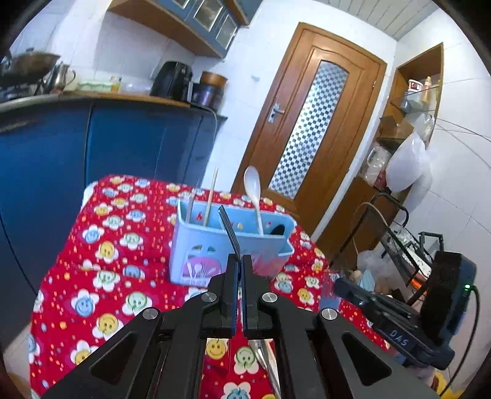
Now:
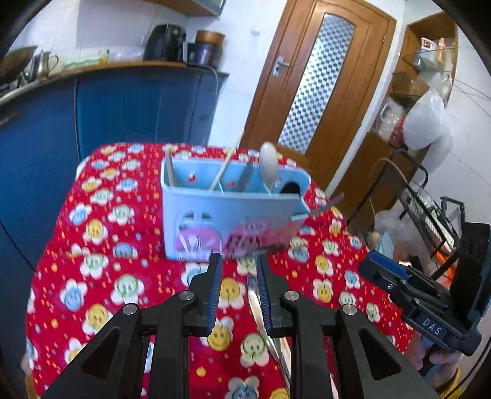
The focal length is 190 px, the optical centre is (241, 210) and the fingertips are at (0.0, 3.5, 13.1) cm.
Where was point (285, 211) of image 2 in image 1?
[273, 249]
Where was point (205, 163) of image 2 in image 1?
[212, 206]
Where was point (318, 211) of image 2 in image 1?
[301, 252]
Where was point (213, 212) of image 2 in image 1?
[217, 247]
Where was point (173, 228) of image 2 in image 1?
[183, 257]
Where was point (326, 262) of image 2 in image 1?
[308, 294]
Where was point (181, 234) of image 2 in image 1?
[189, 261]
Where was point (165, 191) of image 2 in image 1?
[182, 225]
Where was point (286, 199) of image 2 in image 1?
[274, 238]
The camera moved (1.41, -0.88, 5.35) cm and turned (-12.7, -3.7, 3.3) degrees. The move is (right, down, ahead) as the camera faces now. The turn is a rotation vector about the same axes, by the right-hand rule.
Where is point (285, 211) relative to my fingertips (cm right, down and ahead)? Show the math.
Same point in image 1: (273, 249)
Lens distortion: small
Without the rotation = (273, 249) rotated by (12.7, 3.7, -3.3) degrees = (286, 204)
Shift in y = 204 − 211 = -7 px, too small to triangulate
Depth by eye ≈ 21.3 cm
Right of the camera ≈ 5.1 cm
Down from the camera ≈ 0.2 cm
Offset = (right, down, depth) − fingertips = (5.1, 0.2, 21.3) − (0.0, 3.5, 13.1) = (5.1, -3.3, 8.2) cm
If I closed now, would that point be between the fingertips? no
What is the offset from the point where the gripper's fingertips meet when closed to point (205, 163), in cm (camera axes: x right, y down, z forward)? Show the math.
Same point in image 1: (212, 206)
Lens distortion: too large to triangulate
Depth by eye ≈ 21.1 cm
Right of the camera ≈ -4.1 cm
Down from the camera ≈ -5.4 cm
Offset = (right, down, depth) − fingertips = (-4.1, -5.4, 21.1) − (0.0, 3.5, 13.1) = (-4.1, -8.9, 8.0) cm
If I closed now, would that point be between the fingertips? no
